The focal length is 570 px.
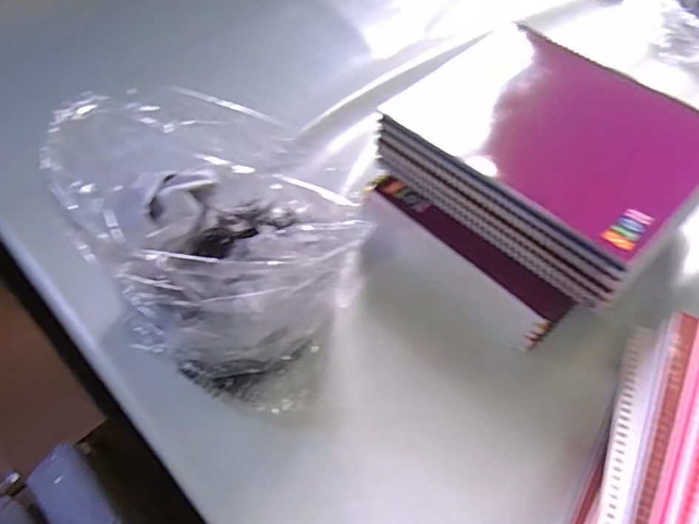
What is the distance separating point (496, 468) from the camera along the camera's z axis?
0.44m

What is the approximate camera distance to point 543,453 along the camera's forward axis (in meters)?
0.45

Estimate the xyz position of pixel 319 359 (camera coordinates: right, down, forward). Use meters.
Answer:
(-0.026, 0.083, 0.486)

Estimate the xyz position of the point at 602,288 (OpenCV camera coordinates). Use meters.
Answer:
(0.191, 0.020, 0.431)

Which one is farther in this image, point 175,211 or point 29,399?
point 29,399

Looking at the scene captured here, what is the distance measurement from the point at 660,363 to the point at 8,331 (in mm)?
887

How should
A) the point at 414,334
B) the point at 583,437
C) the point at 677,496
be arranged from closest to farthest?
the point at 677,496
the point at 583,437
the point at 414,334

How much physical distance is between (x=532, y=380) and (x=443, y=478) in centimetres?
11.4

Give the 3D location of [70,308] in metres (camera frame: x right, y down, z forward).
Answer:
(-0.257, 0.043, 0.524)

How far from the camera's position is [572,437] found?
0.45 metres

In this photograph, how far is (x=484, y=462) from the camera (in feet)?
1.47

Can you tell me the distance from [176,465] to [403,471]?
177 mm

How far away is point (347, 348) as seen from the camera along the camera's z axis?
1.633 feet

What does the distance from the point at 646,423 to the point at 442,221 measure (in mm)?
229

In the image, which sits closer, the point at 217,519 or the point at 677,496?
the point at 677,496

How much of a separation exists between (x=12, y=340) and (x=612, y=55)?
952mm

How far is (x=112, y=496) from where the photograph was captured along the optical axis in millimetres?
822

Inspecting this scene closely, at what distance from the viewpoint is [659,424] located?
1.252 feet

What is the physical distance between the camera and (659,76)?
0.69 m

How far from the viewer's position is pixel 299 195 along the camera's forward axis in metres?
0.50

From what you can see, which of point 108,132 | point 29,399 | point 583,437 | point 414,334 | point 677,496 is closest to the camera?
point 677,496

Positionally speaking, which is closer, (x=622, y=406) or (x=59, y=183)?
(x=59, y=183)

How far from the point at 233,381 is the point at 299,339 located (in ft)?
0.20
